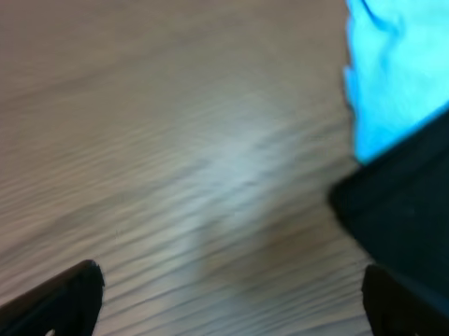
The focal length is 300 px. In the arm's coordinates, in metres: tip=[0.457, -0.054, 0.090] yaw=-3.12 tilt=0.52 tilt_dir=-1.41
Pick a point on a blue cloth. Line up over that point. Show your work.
Blue cloth: at (431, 46)
Where the gripper would land: (244, 234)
Gap right in the picture ≈ 0.114 m
Gap up in the picture ≈ 0.117 m
Picture right, in the arm's axes = (cos(yaw), sin(yaw)) = (cos(-3.12), sin(-3.12)) = (-1.000, -0.022)
Picture up, in the arm's axes = (-sin(yaw), cos(yaw)) = (0.022, -1.000)
Move = gap right · picture right + gap up · picture up = 0.114 · (-1.000, -0.022) + 0.117 · (0.022, -1.000) = (-0.111, -0.120) m
Target = tip + move = (0.457, -0.054) + (-0.111, -0.120) = (0.346, -0.174) m
Distance to move = √((-0.111)² + (-0.120)²) = 0.163 m
Lined up before the move (within 0.02 m)? 0.163 ≥ 0.02, so no
